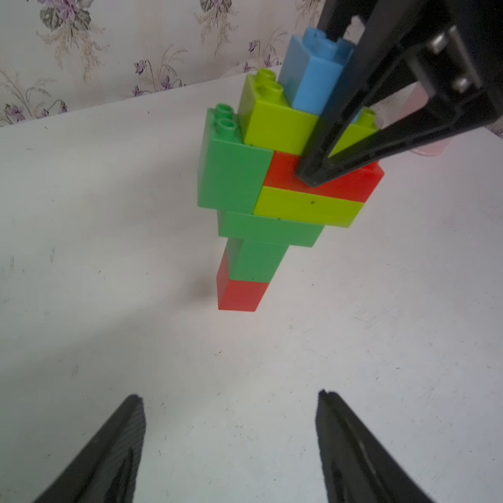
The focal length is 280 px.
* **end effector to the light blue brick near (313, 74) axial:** 5.5 cm
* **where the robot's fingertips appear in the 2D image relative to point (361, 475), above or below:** Above
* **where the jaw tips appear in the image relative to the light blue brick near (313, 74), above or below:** Below
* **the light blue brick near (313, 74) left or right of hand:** Right
